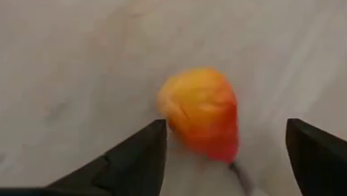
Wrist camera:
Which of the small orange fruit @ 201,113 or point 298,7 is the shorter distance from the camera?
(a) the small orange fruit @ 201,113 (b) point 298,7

a

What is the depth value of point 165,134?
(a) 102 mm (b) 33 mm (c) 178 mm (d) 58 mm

a

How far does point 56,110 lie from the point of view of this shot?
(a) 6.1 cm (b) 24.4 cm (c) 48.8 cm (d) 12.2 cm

d

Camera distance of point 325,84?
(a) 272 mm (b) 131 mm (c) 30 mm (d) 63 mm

b

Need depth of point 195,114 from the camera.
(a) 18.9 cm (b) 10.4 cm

b

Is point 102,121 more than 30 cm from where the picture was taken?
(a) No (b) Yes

a

